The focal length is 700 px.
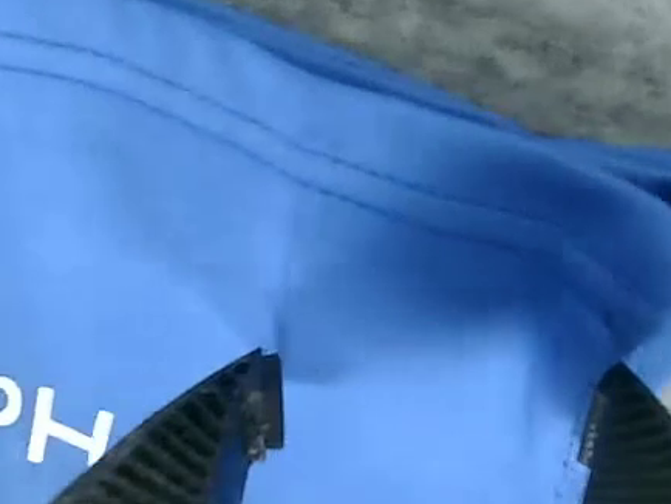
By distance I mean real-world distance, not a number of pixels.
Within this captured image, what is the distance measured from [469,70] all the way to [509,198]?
0.074 feet

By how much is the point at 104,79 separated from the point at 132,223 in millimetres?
25

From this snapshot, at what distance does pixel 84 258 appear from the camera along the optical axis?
12.8cm

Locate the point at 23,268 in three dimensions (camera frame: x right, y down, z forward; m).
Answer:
(-0.057, 0.003, 0.129)

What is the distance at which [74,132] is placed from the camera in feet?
0.40

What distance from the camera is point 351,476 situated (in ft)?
0.45

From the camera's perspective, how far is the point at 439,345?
125 millimetres

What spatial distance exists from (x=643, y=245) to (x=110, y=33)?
9.2cm

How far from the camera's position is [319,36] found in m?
0.12

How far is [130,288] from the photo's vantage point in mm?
130

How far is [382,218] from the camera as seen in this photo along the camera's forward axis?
120mm

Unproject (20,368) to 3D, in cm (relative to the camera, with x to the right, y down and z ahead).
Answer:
(-6.2, 2.3, 13.8)

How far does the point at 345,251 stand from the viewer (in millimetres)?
123

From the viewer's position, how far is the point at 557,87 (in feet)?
0.38

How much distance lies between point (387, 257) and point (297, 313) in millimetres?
20

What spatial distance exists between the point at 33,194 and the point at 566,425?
103 mm

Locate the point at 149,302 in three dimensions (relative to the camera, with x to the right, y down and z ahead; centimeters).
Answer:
(-3.5, 0.9, 13.0)
